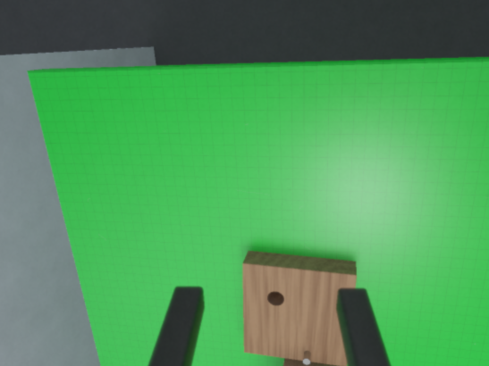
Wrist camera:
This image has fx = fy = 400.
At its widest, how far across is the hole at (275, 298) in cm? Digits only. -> 2
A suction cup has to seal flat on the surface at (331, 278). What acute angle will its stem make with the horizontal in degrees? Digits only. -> 90
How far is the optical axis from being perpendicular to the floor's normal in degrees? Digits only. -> 66
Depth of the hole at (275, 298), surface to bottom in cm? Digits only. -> 2
